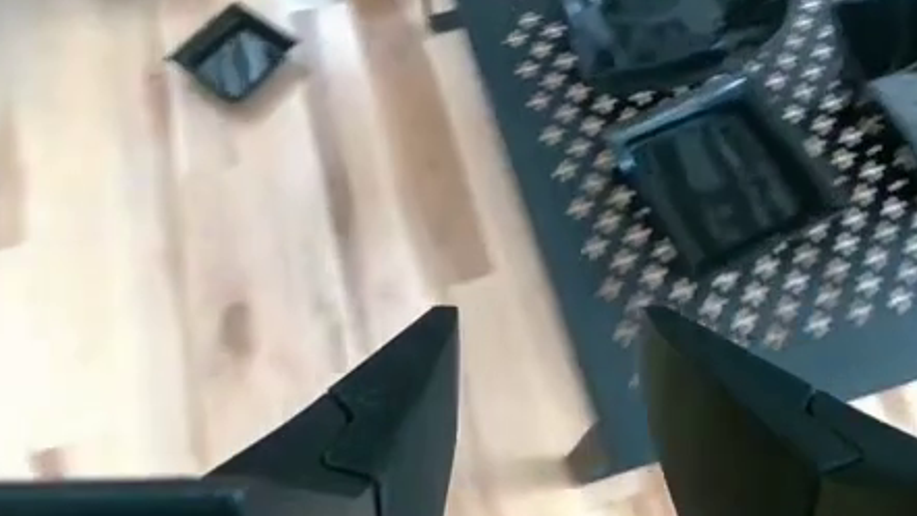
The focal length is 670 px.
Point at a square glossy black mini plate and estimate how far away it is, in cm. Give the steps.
Location: (229, 56)
Opposite edges: (205, 85), (259, 17)
Size in pixels = √((259 − 205)² + (85 − 17)²) = 87 px
Real size ≈ 6.0 cm
Distance from the camera = focal length × real size ÷ size in pixels = 670 × 6.0 ÷ 87 = 46.2 cm
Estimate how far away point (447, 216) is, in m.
0.412
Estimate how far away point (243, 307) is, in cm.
38.8
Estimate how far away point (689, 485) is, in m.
0.085
